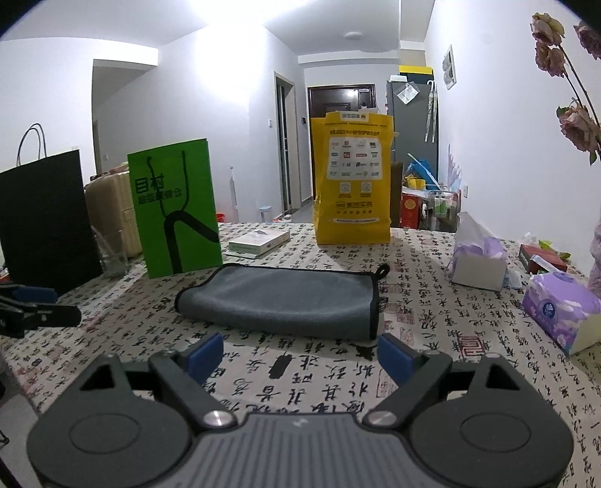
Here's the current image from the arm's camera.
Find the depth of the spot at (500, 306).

36.9 centimetres from the camera.

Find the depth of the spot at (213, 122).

271.0 centimetres from the camera.

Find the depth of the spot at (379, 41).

294.2 centimetres from the camera.

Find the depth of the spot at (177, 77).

256.3 centimetres from the camera.

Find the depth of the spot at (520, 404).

4.9 centimetres from the camera.

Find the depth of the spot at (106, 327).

37.5 centimetres from the camera.

